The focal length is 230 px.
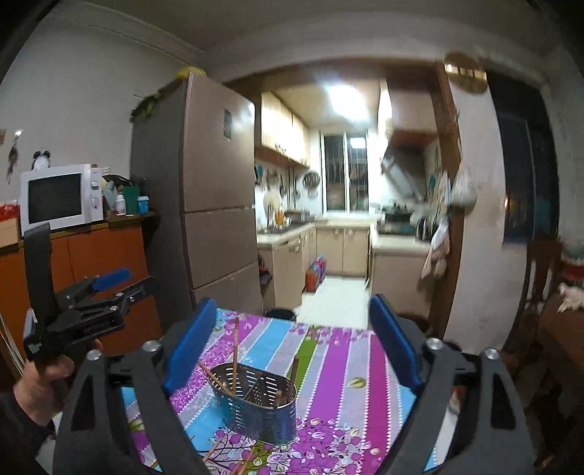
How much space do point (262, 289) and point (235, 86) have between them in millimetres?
1733

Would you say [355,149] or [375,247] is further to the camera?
[355,149]

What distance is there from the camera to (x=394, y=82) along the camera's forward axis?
126.1 cm

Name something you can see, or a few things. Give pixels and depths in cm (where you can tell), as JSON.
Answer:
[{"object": "dark bin", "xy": [279, 313]}, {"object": "fridge", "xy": [215, 205], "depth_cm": 104.8}, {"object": "orange cabinet", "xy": [102, 263], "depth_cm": 69.7}, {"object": "microwave", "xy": [60, 196]}, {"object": "flowered tablecloth", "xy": [347, 362], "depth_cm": 51.1}, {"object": "perforated metal utensil holder", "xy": [256, 406], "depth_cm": 25.2}]

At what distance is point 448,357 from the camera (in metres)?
0.067

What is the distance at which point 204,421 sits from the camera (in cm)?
31.8

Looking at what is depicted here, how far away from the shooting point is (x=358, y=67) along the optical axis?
114.1 cm

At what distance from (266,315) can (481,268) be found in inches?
64.77

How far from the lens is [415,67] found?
0.992 m

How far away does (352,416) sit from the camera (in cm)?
33.5

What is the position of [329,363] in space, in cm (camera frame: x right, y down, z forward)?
(9.3, 31.4, 51.5)

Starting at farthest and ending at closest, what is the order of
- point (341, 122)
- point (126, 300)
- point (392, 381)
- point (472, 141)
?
point (341, 122)
point (472, 141)
point (392, 381)
point (126, 300)

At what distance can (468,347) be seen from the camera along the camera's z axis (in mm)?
1153

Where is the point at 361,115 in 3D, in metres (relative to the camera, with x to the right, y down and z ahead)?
(0.959, -1.760, 2.662)

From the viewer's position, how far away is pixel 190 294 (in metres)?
0.961

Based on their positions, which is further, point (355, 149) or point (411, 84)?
point (355, 149)

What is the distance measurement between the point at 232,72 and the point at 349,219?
2.584m

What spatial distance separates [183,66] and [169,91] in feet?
2.737
